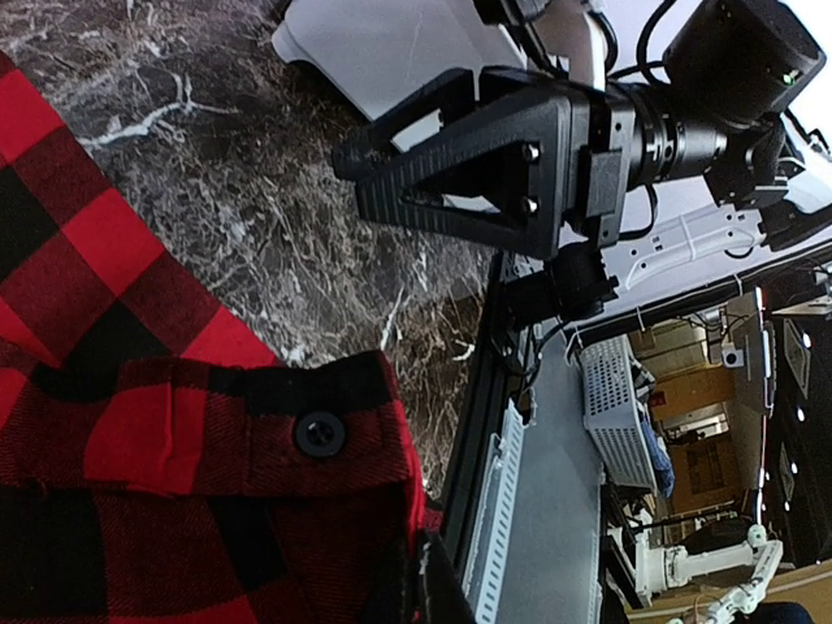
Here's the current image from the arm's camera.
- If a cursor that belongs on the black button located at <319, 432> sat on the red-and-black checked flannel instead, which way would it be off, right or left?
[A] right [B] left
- [B]
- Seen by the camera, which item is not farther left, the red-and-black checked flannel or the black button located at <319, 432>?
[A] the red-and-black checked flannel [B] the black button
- [B]
